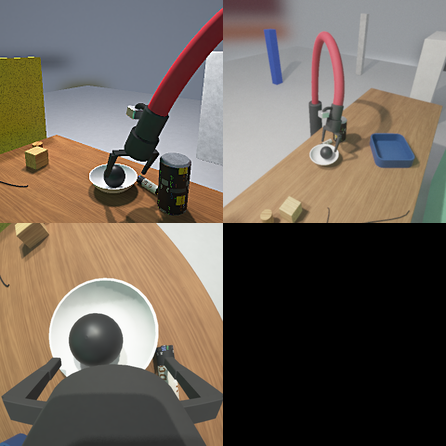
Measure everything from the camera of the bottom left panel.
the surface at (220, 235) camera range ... 0.85 m
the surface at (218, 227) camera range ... 0.87 m
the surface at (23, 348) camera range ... 0.22 m
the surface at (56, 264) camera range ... 0.23 m
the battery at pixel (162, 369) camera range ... 0.16 m
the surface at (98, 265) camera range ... 0.21 m
